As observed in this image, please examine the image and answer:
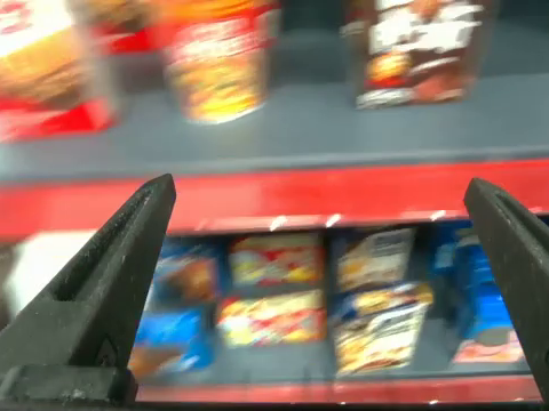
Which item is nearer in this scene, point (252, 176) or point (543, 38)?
point (252, 176)

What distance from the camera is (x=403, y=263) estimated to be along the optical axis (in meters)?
0.588

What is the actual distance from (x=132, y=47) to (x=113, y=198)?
25.2 cm

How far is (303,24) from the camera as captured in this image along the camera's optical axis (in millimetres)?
484

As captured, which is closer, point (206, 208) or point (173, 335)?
point (206, 208)

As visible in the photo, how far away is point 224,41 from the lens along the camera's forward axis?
282 millimetres

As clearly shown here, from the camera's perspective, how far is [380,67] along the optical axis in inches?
12.06

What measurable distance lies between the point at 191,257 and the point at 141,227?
0.521 m

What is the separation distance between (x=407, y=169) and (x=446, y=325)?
0.427 meters

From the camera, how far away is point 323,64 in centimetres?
40.8

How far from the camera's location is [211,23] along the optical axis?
270 mm

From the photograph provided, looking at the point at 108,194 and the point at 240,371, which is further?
the point at 240,371

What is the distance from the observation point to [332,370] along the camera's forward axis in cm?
57.6

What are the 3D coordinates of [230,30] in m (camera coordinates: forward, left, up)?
(0.279, 0.032, 0.128)

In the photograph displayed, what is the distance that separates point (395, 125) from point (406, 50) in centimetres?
5.8

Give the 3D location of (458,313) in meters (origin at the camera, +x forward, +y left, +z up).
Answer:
(0.551, -0.274, -0.161)

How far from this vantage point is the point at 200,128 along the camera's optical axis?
329 mm

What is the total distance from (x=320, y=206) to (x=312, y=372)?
394 mm

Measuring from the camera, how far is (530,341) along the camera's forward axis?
0.289 feet

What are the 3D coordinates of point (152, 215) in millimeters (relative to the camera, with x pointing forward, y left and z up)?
(109, 35, -3)

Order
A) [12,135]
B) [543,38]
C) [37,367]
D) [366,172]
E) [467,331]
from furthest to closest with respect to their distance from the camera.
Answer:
[467,331] → [543,38] → [12,135] → [366,172] → [37,367]

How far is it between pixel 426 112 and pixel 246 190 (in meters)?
0.172

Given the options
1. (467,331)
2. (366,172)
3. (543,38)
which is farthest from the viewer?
(467,331)
